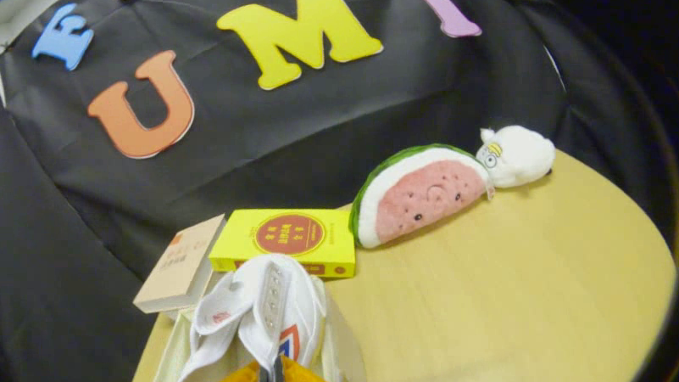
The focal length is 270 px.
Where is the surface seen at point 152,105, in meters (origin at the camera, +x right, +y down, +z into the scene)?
(-0.501, -0.312, 0.610)

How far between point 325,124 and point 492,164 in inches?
16.87

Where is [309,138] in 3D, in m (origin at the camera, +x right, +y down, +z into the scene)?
(-0.073, -0.160, 0.715)

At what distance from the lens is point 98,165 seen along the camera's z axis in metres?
0.605

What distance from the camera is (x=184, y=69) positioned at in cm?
59.5

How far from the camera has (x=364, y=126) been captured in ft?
2.361

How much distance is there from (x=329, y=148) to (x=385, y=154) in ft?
0.513

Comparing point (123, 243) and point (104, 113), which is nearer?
point (104, 113)

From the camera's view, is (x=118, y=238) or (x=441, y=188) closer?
(x=441, y=188)

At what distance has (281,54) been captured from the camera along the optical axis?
623 millimetres

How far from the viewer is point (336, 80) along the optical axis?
669mm

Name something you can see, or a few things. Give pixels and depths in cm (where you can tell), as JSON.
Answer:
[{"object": "white shoe", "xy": [249, 311]}, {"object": "watermelon plush", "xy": [420, 192], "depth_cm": 45.9}, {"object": "white plush", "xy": [517, 155]}, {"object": "storage box", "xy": [159, 373]}, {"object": "wooden table", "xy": [492, 336], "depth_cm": 25.3}, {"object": "yellow book", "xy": [283, 241], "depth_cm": 46.5}]

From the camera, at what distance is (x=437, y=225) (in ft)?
1.671

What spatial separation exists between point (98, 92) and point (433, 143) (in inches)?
40.59

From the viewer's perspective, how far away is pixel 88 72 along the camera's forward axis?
0.510 m

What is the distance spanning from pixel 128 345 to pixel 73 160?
0.743 m

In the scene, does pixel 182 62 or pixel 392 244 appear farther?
pixel 182 62

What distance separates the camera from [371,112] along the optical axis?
2.326ft
